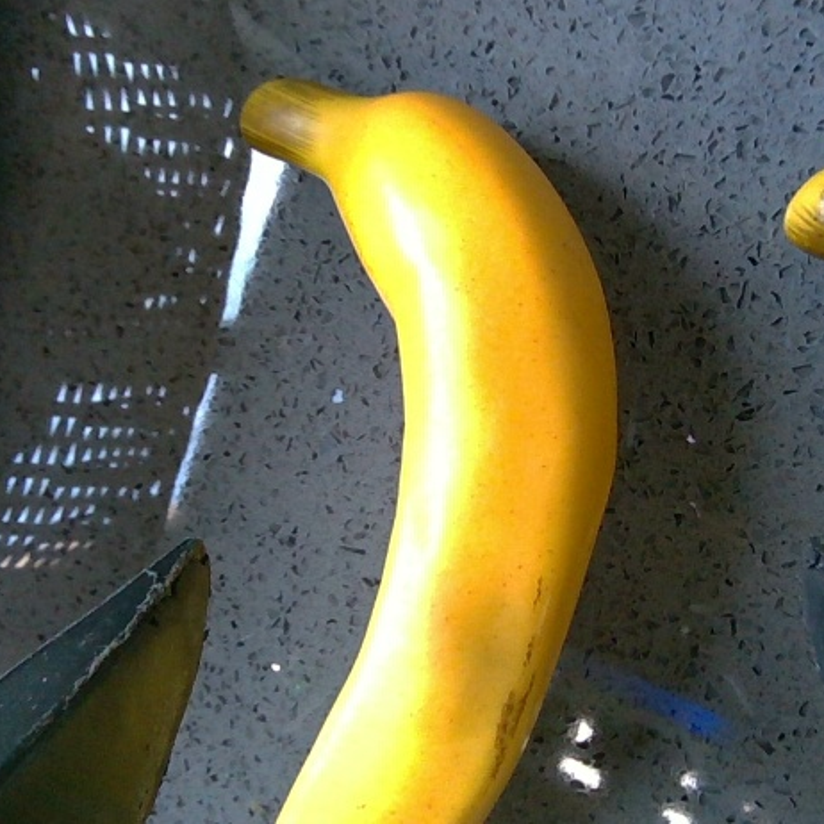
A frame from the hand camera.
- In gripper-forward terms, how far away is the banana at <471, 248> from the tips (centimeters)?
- 3.4cm
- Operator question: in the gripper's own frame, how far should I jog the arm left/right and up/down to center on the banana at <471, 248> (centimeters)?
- left 0.4cm / up 3.5cm
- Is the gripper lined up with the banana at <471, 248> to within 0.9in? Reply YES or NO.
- NO
